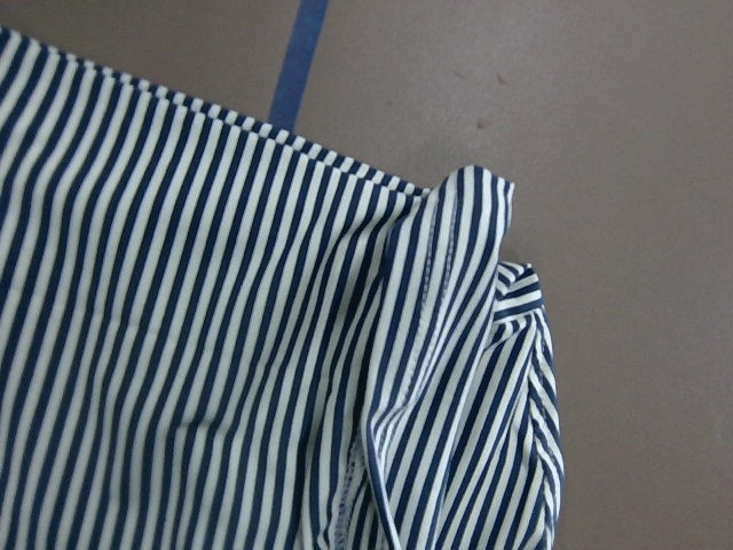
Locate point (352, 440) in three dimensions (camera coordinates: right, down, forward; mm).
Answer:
(-5, 56, 176)

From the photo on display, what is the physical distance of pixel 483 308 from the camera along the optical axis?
181 mm

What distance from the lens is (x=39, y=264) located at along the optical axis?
0.165m

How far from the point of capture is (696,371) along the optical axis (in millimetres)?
218

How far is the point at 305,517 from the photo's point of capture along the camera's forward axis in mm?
175

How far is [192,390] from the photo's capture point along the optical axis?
0.560ft

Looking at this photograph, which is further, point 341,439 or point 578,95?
point 578,95

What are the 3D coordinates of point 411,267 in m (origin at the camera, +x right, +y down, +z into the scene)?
(0.014, -0.002, 0.171)

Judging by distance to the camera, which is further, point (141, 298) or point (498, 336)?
point (498, 336)

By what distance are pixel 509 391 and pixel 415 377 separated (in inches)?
1.62

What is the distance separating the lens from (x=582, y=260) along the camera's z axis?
0.211 metres

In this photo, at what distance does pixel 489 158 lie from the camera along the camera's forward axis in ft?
0.673

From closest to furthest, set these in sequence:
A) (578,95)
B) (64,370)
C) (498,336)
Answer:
(64,370) < (498,336) < (578,95)

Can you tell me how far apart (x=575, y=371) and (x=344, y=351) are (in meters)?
0.094

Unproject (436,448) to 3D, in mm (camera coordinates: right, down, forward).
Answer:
(23, 60, 180)

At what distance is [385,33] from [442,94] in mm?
31

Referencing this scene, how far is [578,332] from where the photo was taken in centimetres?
20.8

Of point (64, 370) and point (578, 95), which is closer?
point (64, 370)

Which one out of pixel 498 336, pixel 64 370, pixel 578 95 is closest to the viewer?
pixel 64 370

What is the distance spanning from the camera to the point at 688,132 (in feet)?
0.743

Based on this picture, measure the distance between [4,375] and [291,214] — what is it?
101 mm

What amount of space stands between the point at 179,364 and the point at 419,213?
0.092 meters

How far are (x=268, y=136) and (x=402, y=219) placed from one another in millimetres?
55
